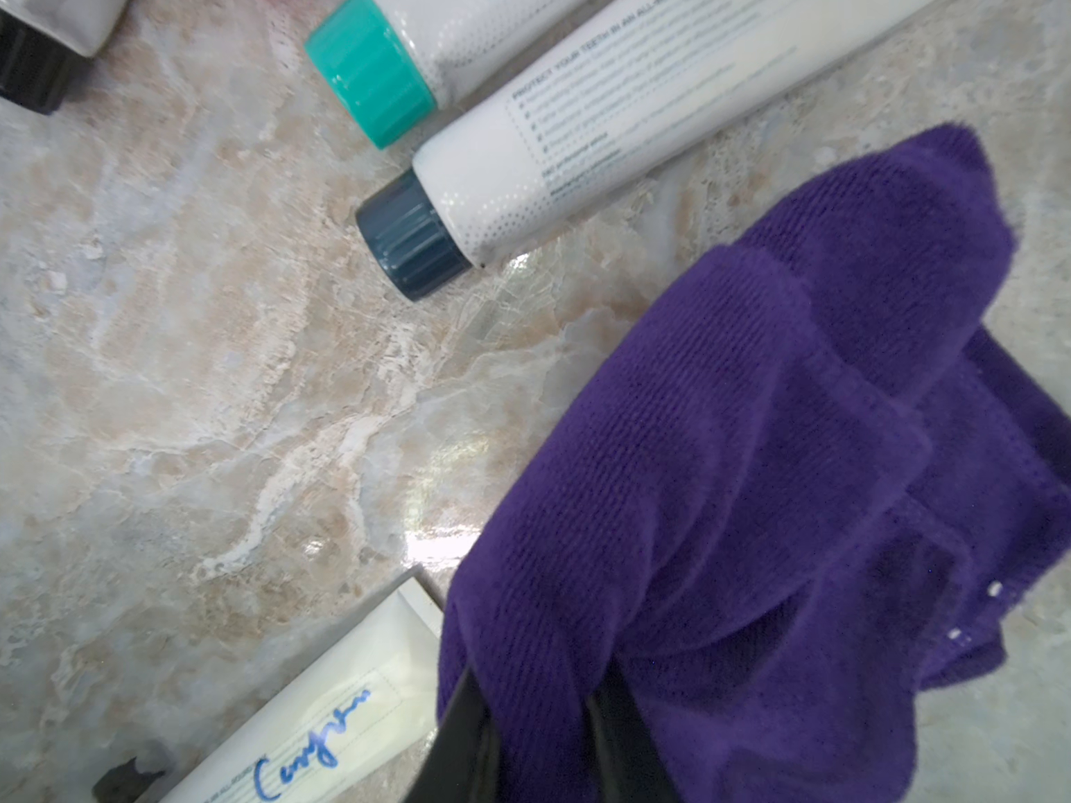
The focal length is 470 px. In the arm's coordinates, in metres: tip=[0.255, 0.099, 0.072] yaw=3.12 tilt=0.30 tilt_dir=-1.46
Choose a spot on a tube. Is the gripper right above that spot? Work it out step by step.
Tube: pixel (700, 45)
Going straight down, the gripper lands at: (559, 656)
Error right in the picture ≈ 0.031 m
Error up in the picture ≈ 0.126 m
Picture right, in the arm's axes = (cos(yaw), sin(yaw)) = (cos(3.12), sin(3.12)) = (-1.000, 0.022)
Picture up, in the arm's axes = (-sin(yaw), cos(yaw)) = (-0.022, -1.000)
Move = error right * picture right + error up * picture up = 0.031 * (-1.000, 0.022) + 0.126 * (-0.022, -1.000) = (-0.034, -0.125) m
Target = tip + move = (0.255, 0.099) + (-0.034, -0.125) = (0.221, -0.026) m
Distance to move = sqrt((-0.034)^2 + (-0.125)^2) = 0.130 m
Lined up (within 0.02 m)? 0.130 >= 0.02, so no
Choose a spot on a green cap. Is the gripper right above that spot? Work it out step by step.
Green cap: pixel (353, 48)
Going straight down, the gripper lands at: (559, 656)
Error right in the picture ≈ -0.051 m
Error up in the picture ≈ 0.121 m
Picture right, in the arm's axes = (cos(yaw), sin(yaw)) = (cos(3.12), sin(3.12)) = (-1.000, 0.022)
Picture up, in the arm's axes = (-sin(yaw), cos(yaw)) = (-0.022, -1.000)
Move = error right * picture right + error up * picture up = -0.051 * (-1.000, 0.022) + 0.121 * (-0.022, -1.000) = (0.048, -0.122) m
Target = tip + move = (0.255, 0.099) + (0.048, -0.122) = (0.303, -0.023) m
Distance to move = sqrt(0.048^2 + (-0.122)^2) = 0.131 m
Lined up (within 0.02 m)? 0.131 >= 0.02, so no
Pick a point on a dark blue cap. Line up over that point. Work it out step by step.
Dark blue cap: pixel (405, 232)
Going straight down, the gripper lands at: (559, 656)
Error right in the picture ≈ -0.040 m
Error up in the picture ≈ 0.082 m
Picture right, in the arm's axes = (cos(yaw), sin(yaw)) = (cos(3.12), sin(3.12)) = (-1.000, 0.022)
Picture up, in the arm's axes = (-sin(yaw), cos(yaw)) = (-0.022, -1.000)
Move = error right * picture right + error up * picture up = -0.040 * (-1.000, 0.022) + 0.082 * (-0.022, -1.000) = (0.038, -0.083) m
Target = tip + move = (0.255, 0.099) + (0.038, -0.083) = (0.293, 0.016) m
Distance to move = sqrt(0.038^2 + (-0.083)^2) = 0.091 m
Lined up already (within 0.02 m)? 0.091 >= 0.02, so no
